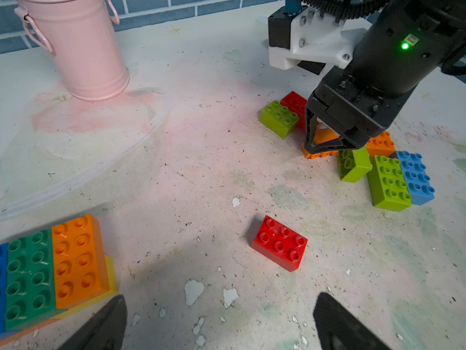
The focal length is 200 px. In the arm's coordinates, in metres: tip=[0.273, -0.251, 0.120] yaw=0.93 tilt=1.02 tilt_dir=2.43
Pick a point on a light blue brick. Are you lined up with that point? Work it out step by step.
Light blue brick: pixel (415, 177)
Spot straight below the gripper: (208, 305)
Error right in the picture ≈ 0.248 m
Error up in the picture ≈ 0.125 m
Picture right, in the arm's axes = (cos(yaw), sin(yaw)) = (cos(0.93), sin(0.93)) = (0.598, 0.802)
Picture up, in the arm's axes = (-sin(yaw), cos(yaw)) = (-0.802, 0.598)
Move = error right × picture right + error up × picture up = 0.248 × (0.598, 0.802) + 0.125 × (-0.802, 0.598) = (0.048, 0.274) m
Target = tip + move = (0.273, -0.251) + (0.048, 0.274) = (0.321, 0.023) m
Length of the move = √(0.048² + 0.274²) = 0.278 m
Lined up (within 0.02 m)? 0.278 ≥ 0.02, so no
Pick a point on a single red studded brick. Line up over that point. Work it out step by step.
Single red studded brick: pixel (279, 242)
Spot straight below the gripper: (208, 305)
Error right in the picture ≈ 0.066 m
Error up in the picture ≈ 0.048 m
Picture right, in the arm's axes = (cos(yaw), sin(yaw)) = (cos(0.93), sin(0.93)) = (0.598, 0.802)
Picture up, in the arm's axes = (-sin(yaw), cos(yaw)) = (-0.802, 0.598)
Move = error right × picture right + error up × picture up = 0.066 × (0.598, 0.802) + 0.048 × (-0.802, 0.598) = (0.001, 0.082) m
Target = tip + move = (0.273, -0.251) + (0.001, 0.082) = (0.274, -0.169) m
Length of the move = √(0.001² + 0.082²) = 0.082 m
Lined up to begin with (within 0.02 m)? 0.082 ≥ 0.02, so no
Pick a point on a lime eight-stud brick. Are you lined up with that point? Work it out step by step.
Lime eight-stud brick: pixel (389, 181)
Spot straight below the gripper: (208, 305)
Error right in the picture ≈ 0.213 m
Error up in the picture ≈ 0.119 m
Picture right, in the arm's axes = (cos(yaw), sin(yaw)) = (cos(0.93), sin(0.93)) = (0.598, 0.802)
Picture up, in the arm's axes = (-sin(yaw), cos(yaw)) = (-0.802, 0.598)
Move = error right × picture right + error up × picture up = 0.213 × (0.598, 0.802) + 0.119 × (-0.802, 0.598) = (0.032, 0.242) m
Target = tip + move = (0.273, -0.251) + (0.032, 0.242) = (0.305, -0.009) m
Length of the move = √(0.032² + 0.242²) = 0.244 m
Lined up (within 0.02 m)? 0.244 ≥ 0.02, so no
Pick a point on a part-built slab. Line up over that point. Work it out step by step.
Part-built slab: pixel (30, 276)
Spot straight below the gripper: (208, 305)
Error right in the picture ≈ -0.142 m
Error up in the picture ≈ 0.018 m
Picture right, in the arm's axes = (cos(yaw), sin(yaw)) = (cos(0.93), sin(0.93)) = (0.598, 0.802)
Picture up, in the arm's axes = (-sin(yaw), cos(yaw)) = (-0.802, 0.598)
Move = error right × picture right + error up × picture up = -0.142 × (0.598, 0.802) + 0.018 × (-0.802, 0.598) = (-0.099, -0.103) m
Target = tip + move = (0.273, -0.251) + (-0.099, -0.103) = (0.174, -0.354) m
Length of the move = √((-0.099)² + (-0.103)²) = 0.143 m
Lined up to begin with (within 0.02 m)? 0.143 ≥ 0.02, so no
